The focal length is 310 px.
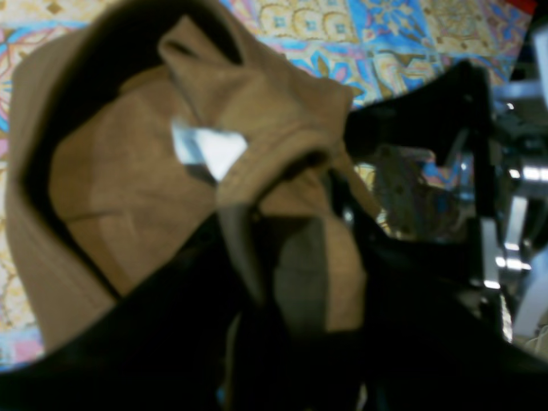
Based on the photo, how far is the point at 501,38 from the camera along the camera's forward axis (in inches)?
12.67

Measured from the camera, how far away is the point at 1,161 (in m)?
0.181

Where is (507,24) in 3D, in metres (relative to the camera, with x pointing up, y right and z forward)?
(0.207, 0.267, 0.332)

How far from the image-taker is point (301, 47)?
25.4 cm

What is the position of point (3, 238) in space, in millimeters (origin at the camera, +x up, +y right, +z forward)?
(-17, -139, 168)

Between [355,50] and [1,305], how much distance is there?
295mm

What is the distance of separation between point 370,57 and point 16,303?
0.982 feet

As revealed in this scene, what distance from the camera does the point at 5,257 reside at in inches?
6.67

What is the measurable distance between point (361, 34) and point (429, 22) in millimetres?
89

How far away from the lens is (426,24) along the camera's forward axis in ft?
0.981

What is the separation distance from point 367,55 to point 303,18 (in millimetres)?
63

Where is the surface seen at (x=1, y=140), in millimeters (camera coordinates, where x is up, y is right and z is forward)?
(37, -152, 184)

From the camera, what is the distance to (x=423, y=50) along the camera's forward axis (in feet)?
0.946

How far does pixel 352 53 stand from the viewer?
26.5 centimetres

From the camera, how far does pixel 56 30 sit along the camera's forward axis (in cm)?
20.8

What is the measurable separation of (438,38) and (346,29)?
105 mm

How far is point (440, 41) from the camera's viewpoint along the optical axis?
0.300 meters
